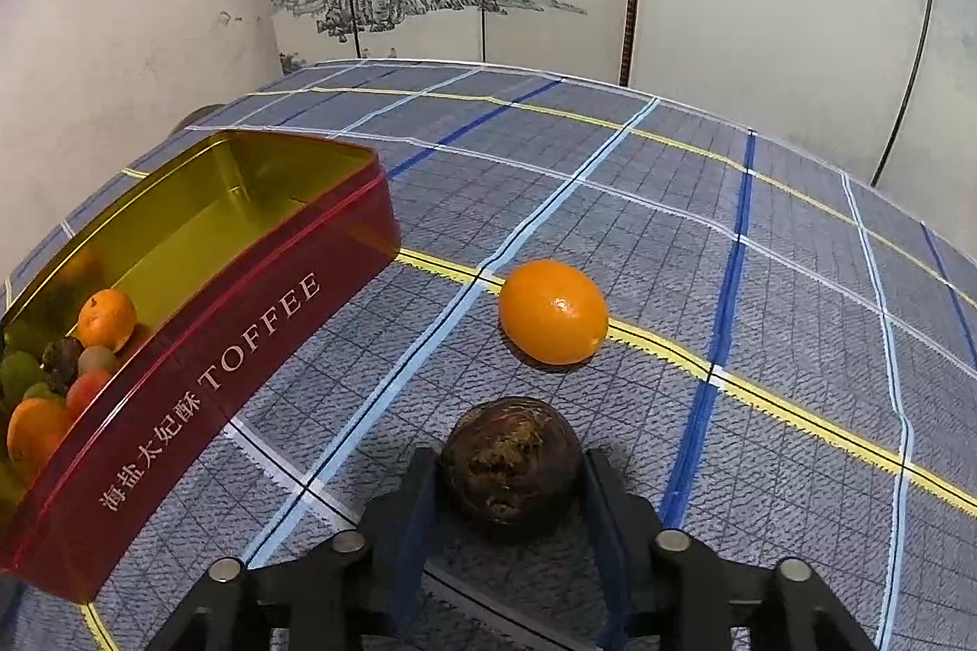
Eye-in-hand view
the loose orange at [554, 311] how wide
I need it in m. 0.039
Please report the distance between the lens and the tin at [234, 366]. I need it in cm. 13.0
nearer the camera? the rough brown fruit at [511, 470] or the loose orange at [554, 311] rough brown fruit
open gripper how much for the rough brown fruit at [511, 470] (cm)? 3.8
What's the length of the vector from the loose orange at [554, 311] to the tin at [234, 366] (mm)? 114
